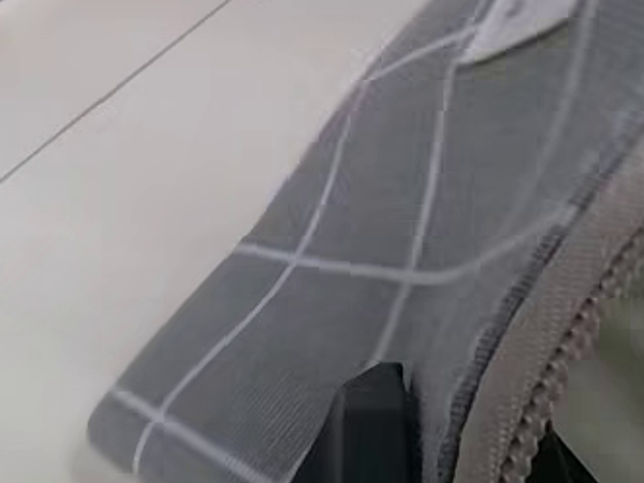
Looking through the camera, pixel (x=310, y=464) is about 7.0 centimetres away.
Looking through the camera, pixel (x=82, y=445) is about 15.7 centimetres away.
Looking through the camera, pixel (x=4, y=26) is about 34.5 centimetres away.
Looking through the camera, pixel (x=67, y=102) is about 28.0 centimetres away.
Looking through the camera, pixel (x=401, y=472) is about 6.6 centimetres away.
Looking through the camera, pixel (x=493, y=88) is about 11.1 centimetres away.
